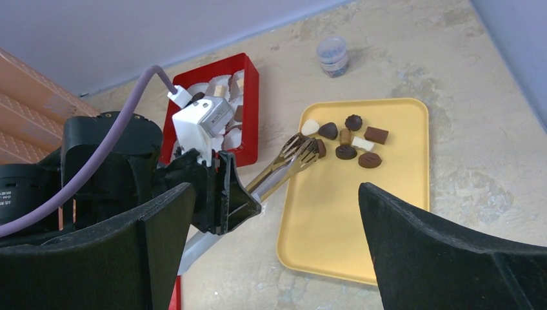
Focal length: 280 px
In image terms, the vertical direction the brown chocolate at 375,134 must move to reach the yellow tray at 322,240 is down.
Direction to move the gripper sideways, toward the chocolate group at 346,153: right.
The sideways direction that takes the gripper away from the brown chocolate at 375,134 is left.
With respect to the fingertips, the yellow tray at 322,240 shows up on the right side of the frame.
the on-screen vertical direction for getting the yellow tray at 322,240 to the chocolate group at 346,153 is up
